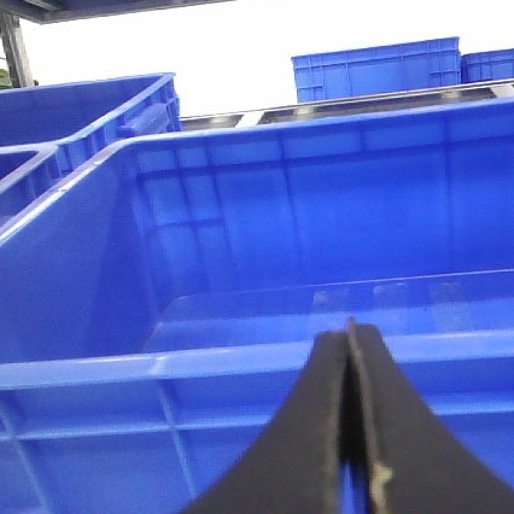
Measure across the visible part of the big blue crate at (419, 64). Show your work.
Real span ~ 42.4 cm
Edges: (295, 80), (458, 60)
Span in pixels = sqrt((458 - 295)**2 + (80 - 60)**2) = 164 px
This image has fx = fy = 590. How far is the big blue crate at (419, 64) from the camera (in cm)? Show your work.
Depth = focal length * real span / span in pixels = 590 * 42.4 / 164 = 152.5 cm
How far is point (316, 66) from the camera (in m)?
1.546
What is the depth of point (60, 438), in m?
0.239
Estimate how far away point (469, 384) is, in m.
0.218
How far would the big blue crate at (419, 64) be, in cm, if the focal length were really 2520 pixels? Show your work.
Depth = focal length * real span / span in pixels = 2520 * 42.4 / 164 = 651.5 cm
